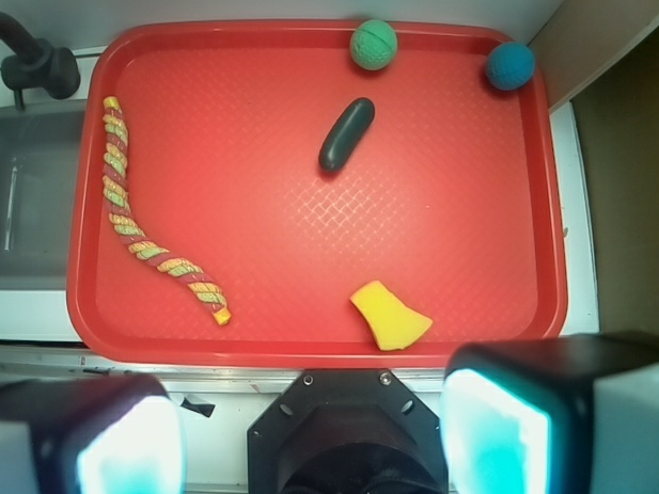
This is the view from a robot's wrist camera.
Guess how far the red textured plastic tray at pixel (x=312, y=302) is from the lens.
1) 55.9cm
2) 28.5cm
3) 109.7cm
Answer:
2
Can you estimate how far the blue knitted ball at pixel (x=511, y=65) is from the green knitted ball at pixel (x=374, y=44)?
1) 16.3cm
2) 11.5cm
3) 8.1cm
4) 5.7cm
Answer:
2
is the spot at (x=632, y=30) nearer to camera compared to the green knitted ball at pixel (x=374, y=44)
1) No
2) Yes
Answer:
2
In this picture, how far from the camera is the spot at (x=650, y=192)?
1) 12.3cm
2) 24.8cm
3) 50.0cm
Answer:
2
Report the depth value at the blue knitted ball at pixel (x=511, y=65).
1) 17.2cm
2) 28.8cm
3) 48.3cm
Answer:
2
